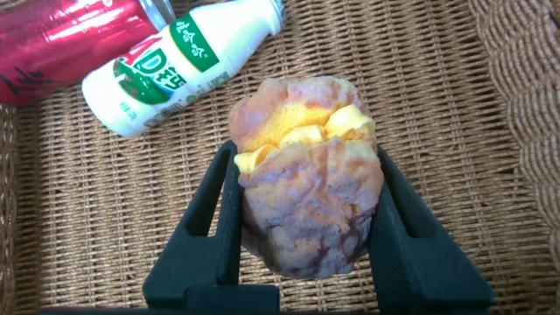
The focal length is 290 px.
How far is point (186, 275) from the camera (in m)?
0.078
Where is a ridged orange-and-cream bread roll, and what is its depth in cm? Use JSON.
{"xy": [302, 125], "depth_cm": 11.0}
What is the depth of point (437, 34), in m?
0.215
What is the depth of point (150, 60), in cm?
18.6
